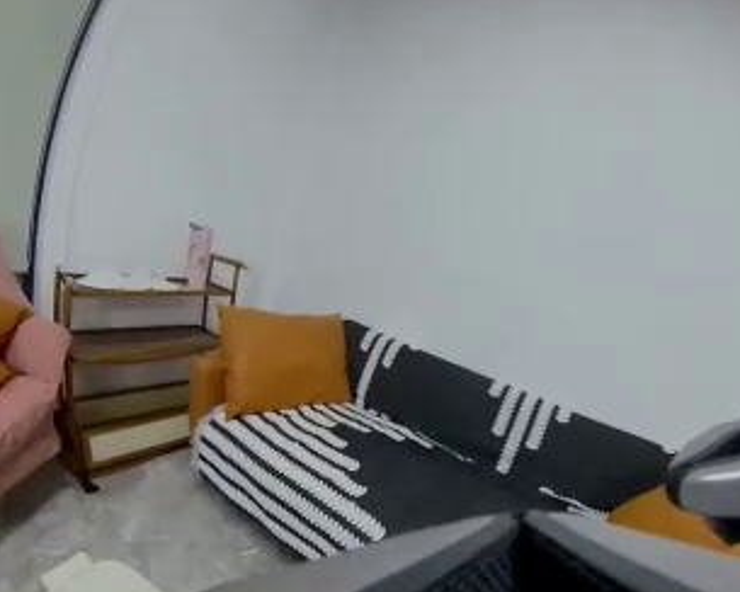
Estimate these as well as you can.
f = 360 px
What's the distance to pixel x=632, y=258 from the camera position? Give it in meters. Return JSON.
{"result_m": 1.00}

what's the gap in depth from pixel x=556, y=326 to pixel x=442, y=382
Give it in meters. Return JSON.
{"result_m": 0.20}

Depth of pixel x=217, y=144 from the viewer? Give it in meters. Return JSON.
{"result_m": 1.69}

Judging by depth only, is pixel x=302, y=200 nearer to the viewer than pixel x=403, y=340? Return JSON.
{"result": false}

Compute the depth of pixel x=207, y=154 in camera coordinates. Give it in meters. Return JSON.
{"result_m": 1.67}

What's the distance between pixel x=302, y=200 and pixel x=403, y=340? Give it in meters. Return JSON.
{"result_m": 0.90}

dist pixel x=556, y=326 to pixel x=207, y=154? Give it in meters. Return JSON.
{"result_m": 1.64}

